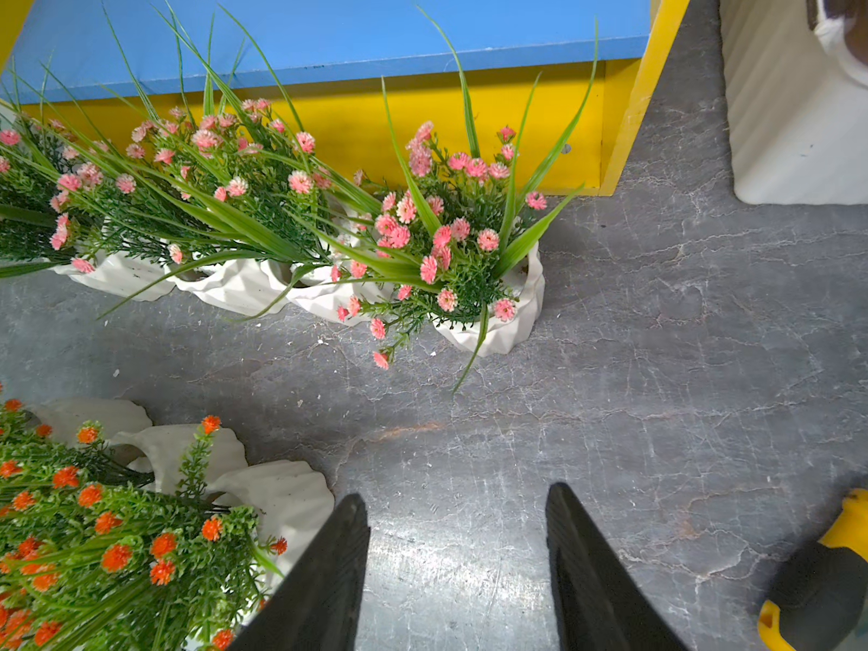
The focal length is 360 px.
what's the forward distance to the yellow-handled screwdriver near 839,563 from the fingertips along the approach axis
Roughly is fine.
That'd be 7 cm.
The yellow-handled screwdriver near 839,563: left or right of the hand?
Confirmed: right.
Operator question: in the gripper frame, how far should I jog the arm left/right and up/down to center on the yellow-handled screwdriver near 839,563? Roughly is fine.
Move the gripper 23 cm to the right and 13 cm down.
